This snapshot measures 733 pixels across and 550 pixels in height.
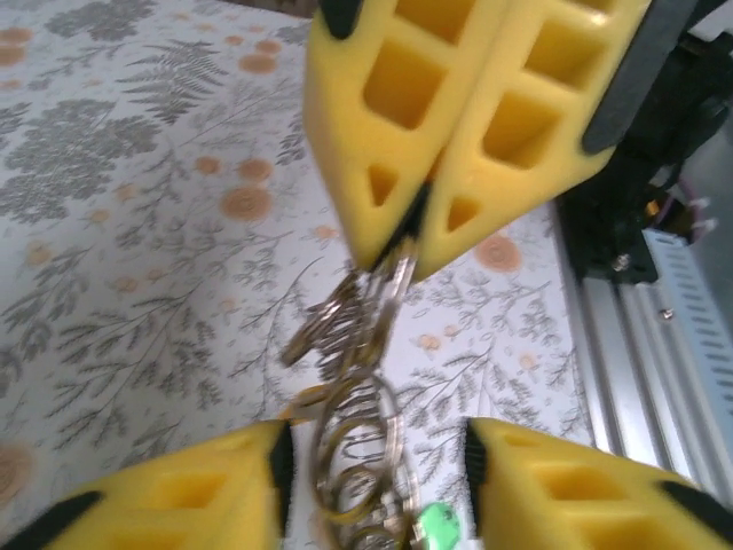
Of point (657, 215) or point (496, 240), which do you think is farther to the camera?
point (657, 215)

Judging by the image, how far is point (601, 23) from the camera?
0.065 m

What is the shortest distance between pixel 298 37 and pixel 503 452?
566mm

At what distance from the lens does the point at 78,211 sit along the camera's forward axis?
1.053ft

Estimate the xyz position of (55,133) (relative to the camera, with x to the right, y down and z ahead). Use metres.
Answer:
(-0.262, -0.118, 0.368)

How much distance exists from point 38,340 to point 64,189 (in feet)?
0.432

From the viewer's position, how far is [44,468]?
219 mm

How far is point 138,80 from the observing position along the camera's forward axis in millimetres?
431

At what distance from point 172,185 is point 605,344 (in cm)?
34.8

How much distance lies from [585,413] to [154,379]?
26.4 centimetres

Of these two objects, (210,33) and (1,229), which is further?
(210,33)

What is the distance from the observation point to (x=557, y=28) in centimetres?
6.5

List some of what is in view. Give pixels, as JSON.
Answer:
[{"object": "keyring", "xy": [355, 378]}]

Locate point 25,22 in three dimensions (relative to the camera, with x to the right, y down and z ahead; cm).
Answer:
(-36.1, -26.5, 46.4)

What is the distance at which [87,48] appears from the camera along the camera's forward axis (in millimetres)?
451

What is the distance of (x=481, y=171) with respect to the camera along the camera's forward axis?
7.0cm

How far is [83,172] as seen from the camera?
346 mm
